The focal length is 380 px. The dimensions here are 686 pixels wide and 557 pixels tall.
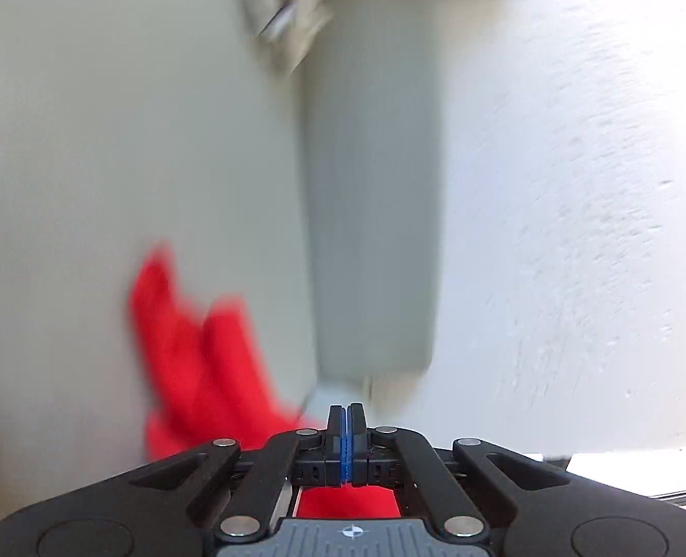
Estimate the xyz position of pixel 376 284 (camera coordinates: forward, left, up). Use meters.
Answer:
(0.673, -0.059, -0.010)

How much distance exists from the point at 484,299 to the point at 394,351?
213 mm

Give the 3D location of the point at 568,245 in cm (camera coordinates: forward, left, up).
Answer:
(72.2, -48.9, 8.4)

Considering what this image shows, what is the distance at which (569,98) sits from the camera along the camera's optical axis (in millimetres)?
619

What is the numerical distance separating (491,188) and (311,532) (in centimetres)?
70.0

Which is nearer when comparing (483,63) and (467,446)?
(467,446)

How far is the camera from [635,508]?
1.86 inches

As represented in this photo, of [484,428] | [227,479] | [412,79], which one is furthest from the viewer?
[484,428]

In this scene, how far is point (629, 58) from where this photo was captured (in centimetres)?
56.8

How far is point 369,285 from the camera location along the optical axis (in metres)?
0.67

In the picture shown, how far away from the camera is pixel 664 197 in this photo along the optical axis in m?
0.66

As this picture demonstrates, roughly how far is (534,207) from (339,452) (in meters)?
0.73

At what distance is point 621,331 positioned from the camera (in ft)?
2.58

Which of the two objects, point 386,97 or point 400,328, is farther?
point 400,328

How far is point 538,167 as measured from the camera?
665 mm

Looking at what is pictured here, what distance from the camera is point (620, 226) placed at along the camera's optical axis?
2.311 ft

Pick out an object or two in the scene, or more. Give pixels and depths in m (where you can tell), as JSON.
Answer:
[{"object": "pale grey upholstered sofa", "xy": [93, 168]}, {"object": "textured white wall", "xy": [581, 168], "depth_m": 0.669}, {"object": "soft red fabric garment", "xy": [196, 352]}]

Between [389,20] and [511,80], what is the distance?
25.7 cm
